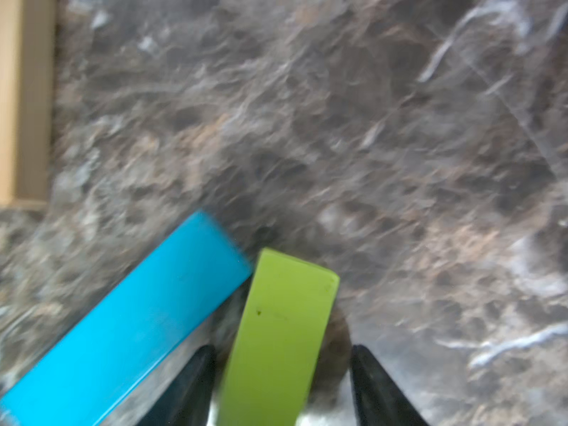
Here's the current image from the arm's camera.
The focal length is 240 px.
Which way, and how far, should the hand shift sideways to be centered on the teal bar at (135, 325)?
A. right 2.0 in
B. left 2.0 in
B
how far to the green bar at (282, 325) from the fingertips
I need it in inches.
0.8 in
